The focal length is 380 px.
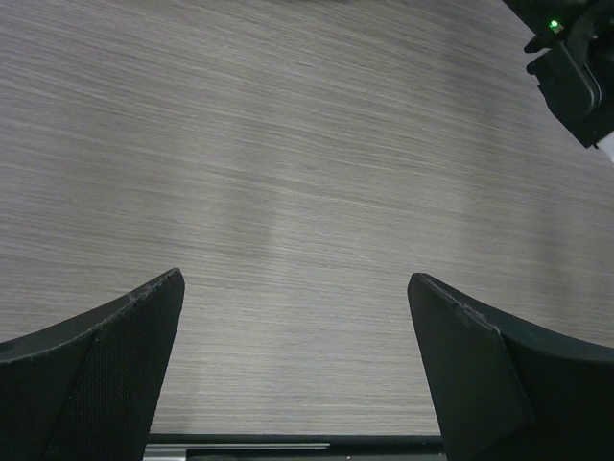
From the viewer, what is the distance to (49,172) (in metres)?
0.28

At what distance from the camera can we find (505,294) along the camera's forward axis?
40.8cm

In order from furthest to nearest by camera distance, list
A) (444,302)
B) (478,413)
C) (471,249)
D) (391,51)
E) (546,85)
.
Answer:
1. (471,249)
2. (391,51)
3. (546,85)
4. (444,302)
5. (478,413)

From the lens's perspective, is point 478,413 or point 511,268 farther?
point 511,268

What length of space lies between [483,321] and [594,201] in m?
0.46

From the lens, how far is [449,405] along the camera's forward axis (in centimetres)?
11.0

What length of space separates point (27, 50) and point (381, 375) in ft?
1.32

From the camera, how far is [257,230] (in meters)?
0.33

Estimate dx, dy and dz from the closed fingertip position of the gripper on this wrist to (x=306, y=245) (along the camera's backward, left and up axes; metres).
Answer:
(-0.193, -0.002, 0.007)

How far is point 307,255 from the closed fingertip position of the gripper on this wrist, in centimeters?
19.4

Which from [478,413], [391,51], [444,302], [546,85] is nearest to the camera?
[478,413]

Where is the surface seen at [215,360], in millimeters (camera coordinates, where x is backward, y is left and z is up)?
(-325, 80, -111)

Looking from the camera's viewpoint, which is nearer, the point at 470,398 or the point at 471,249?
the point at 470,398

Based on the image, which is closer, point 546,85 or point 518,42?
point 546,85

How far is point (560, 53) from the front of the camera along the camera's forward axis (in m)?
0.26

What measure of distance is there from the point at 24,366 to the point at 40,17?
12.53 inches

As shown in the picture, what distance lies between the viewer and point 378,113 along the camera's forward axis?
0.36 metres

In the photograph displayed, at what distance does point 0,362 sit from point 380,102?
349 millimetres

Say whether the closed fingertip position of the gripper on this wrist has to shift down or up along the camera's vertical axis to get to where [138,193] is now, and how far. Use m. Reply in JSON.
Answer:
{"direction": "up", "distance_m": 0.050}

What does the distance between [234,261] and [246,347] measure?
0.252 ft

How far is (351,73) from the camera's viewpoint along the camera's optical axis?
346mm

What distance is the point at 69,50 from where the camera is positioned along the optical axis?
0.925 ft

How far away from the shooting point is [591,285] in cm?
44.4

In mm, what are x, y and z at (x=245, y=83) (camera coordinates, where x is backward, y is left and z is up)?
(-320, 54, 127)

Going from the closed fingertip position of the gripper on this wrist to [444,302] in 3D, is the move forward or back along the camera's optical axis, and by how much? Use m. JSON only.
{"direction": "back", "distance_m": 0.036}

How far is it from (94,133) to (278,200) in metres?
0.15

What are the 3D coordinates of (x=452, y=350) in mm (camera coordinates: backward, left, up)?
(-108, -42, -34)
